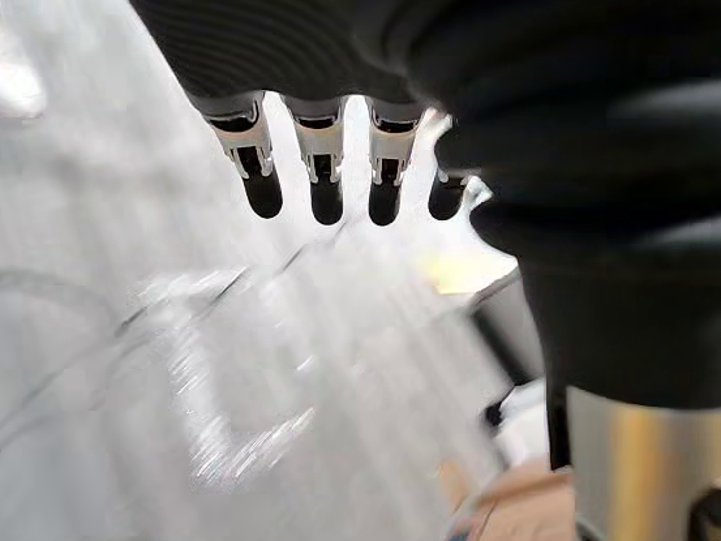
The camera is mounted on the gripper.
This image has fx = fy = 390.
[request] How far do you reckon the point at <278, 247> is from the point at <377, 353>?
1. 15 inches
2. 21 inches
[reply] 1
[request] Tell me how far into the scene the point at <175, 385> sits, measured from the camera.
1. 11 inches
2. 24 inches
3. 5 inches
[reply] 2
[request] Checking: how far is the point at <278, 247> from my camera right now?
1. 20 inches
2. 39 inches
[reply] 2
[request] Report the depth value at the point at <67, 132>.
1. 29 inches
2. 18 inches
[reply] 1
